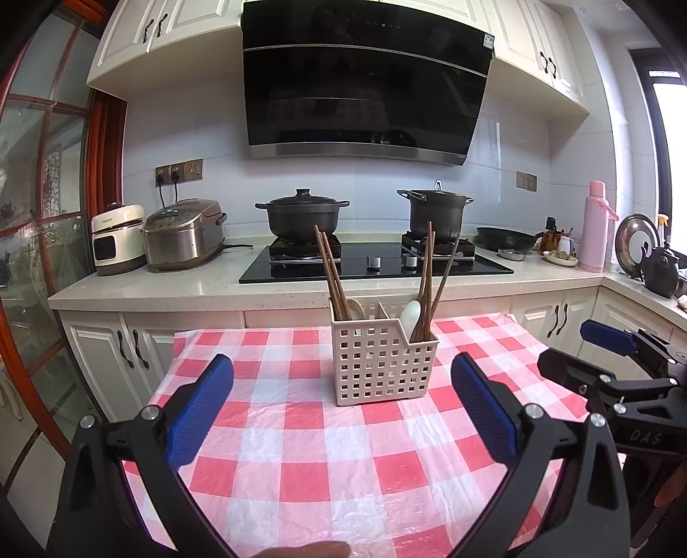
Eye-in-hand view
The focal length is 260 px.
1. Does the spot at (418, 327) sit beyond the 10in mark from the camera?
yes
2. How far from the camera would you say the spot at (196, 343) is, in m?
~0.520m
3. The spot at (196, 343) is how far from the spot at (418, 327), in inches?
~18.4in
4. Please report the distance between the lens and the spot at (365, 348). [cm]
~33.2cm
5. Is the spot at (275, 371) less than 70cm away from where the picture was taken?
yes
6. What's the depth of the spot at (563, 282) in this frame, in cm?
~66.2cm
